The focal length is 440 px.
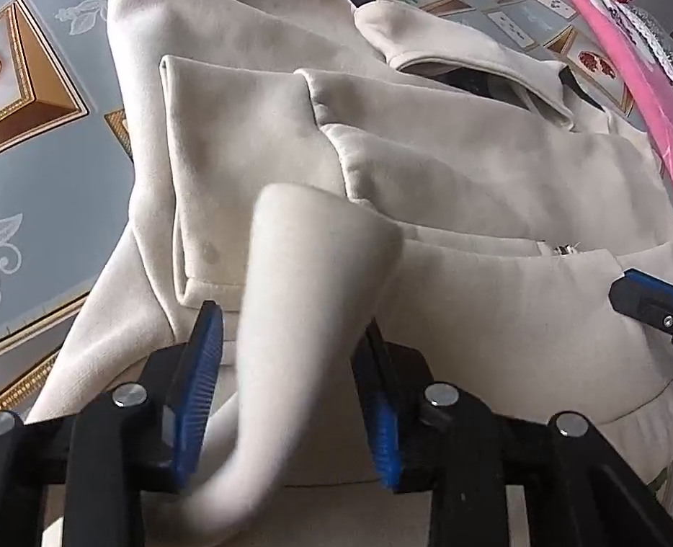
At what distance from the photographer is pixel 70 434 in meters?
0.072

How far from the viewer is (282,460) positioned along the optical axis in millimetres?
88

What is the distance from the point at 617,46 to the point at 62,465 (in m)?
0.792

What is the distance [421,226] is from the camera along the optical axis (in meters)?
0.186

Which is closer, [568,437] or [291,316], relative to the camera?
[568,437]

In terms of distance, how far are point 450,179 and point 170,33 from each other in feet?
0.506

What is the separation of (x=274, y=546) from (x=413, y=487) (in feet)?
0.262

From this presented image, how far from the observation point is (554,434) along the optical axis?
0.245ft

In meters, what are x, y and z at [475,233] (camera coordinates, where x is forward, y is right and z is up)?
(0.207, 0.067, 0.018)

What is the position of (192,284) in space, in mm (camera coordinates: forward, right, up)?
(131, -44, -4)

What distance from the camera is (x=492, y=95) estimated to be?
310mm

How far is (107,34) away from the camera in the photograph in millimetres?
175

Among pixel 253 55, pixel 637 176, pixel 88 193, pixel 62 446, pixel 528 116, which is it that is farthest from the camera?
pixel 637 176

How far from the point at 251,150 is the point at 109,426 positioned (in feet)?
0.402

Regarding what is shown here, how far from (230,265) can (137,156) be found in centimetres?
5.9

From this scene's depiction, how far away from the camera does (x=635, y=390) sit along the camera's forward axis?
19.2 centimetres

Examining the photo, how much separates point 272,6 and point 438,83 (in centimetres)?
11.8

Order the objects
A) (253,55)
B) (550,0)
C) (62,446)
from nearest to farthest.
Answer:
1. (62,446)
2. (253,55)
3. (550,0)

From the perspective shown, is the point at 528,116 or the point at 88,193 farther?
the point at 528,116

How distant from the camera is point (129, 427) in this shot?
0.071 meters

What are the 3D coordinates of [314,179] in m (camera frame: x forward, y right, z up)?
(0.166, -0.008, 0.036)

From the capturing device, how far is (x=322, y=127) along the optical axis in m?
0.181

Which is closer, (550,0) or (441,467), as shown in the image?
(441,467)
